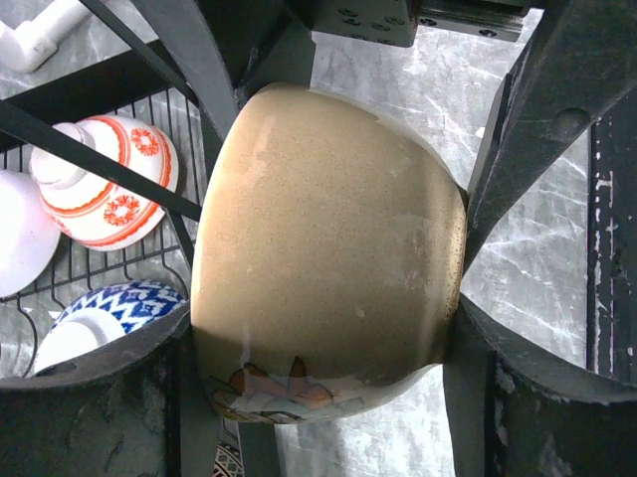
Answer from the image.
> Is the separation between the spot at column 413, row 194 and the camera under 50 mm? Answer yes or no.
No.
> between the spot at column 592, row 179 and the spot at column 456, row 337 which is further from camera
It's the spot at column 592, row 179.
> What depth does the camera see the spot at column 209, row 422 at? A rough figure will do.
Depth: 111 mm.
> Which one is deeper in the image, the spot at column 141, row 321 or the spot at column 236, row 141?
The spot at column 141, row 321 is the farther one.
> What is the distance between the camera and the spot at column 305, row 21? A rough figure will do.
It's 147 mm away.
